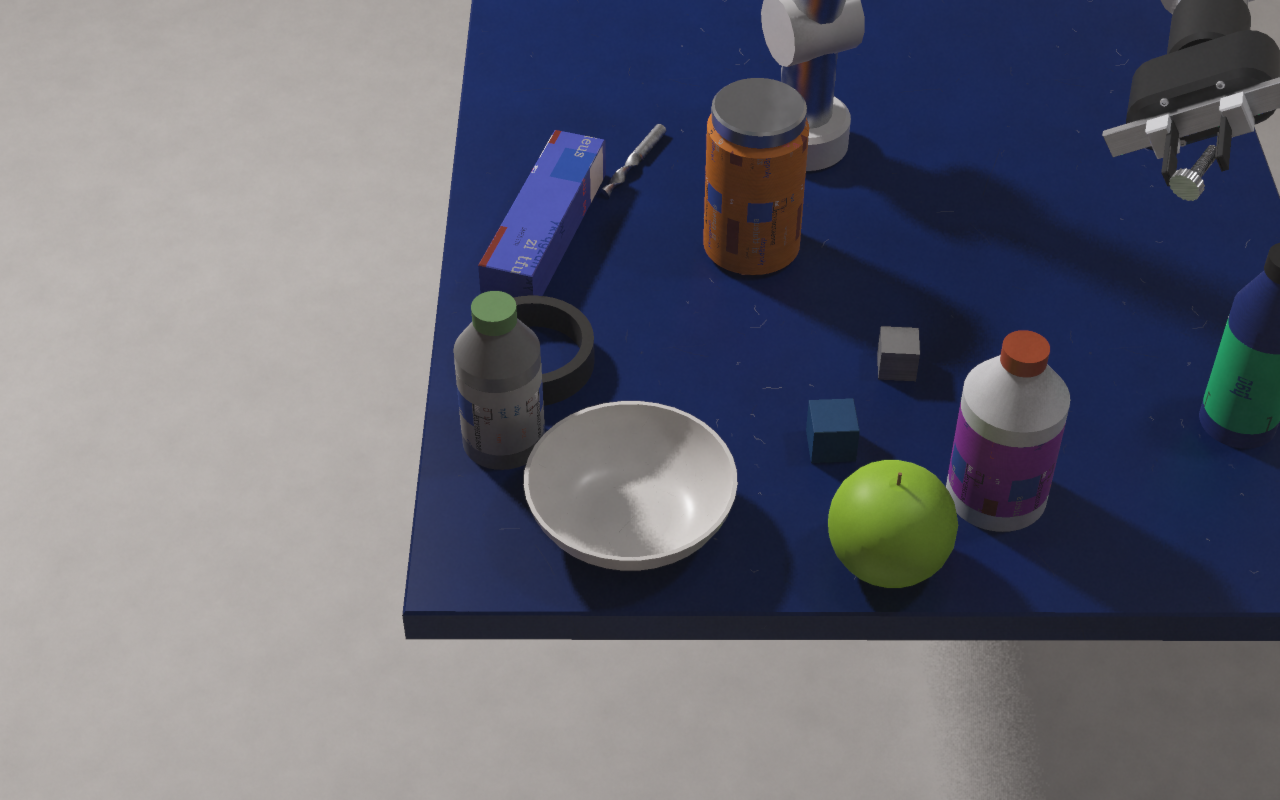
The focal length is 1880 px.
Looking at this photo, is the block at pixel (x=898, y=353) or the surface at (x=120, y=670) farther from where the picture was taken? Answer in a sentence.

Comparing the block at pixel (x=898, y=353) with the surface at (x=120, y=670), the object at greater depth is the surface at (x=120, y=670).

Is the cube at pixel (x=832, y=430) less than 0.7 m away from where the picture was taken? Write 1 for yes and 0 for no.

0

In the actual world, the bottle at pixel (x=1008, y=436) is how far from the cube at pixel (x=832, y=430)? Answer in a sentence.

The straight-line distance between the bottle at pixel (x=1008, y=436) and the cube at pixel (x=832, y=430) is 0.14 m.

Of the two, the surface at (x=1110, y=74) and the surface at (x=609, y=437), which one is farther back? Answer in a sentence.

Of the surface at (x=1110, y=74) and the surface at (x=609, y=437), the one farther from the camera is the surface at (x=1110, y=74).

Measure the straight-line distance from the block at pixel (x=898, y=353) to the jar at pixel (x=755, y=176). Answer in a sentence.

The segment joining the block at pixel (x=898, y=353) and the jar at pixel (x=755, y=176) has a length of 0.17 m.

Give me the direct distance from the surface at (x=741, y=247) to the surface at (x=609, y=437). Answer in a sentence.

The estimated distance from the surface at (x=609, y=437) to the surface at (x=741, y=247) is 0.21 m.

